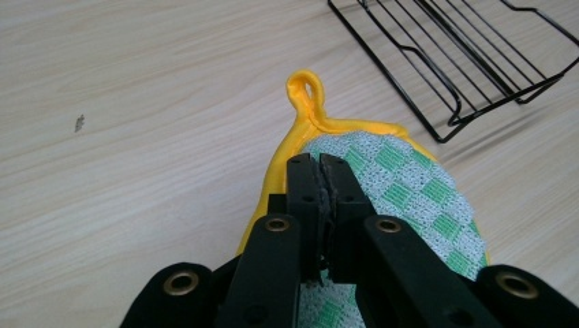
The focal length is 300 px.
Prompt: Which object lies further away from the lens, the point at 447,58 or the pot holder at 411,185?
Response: the point at 447,58

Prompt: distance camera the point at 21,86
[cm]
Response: 24.5 cm

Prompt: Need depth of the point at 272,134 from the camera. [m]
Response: 0.247 m

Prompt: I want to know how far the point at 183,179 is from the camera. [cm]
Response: 22.4 cm

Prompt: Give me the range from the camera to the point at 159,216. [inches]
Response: 8.3 in

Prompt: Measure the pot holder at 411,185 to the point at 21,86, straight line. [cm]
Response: 30.9 cm

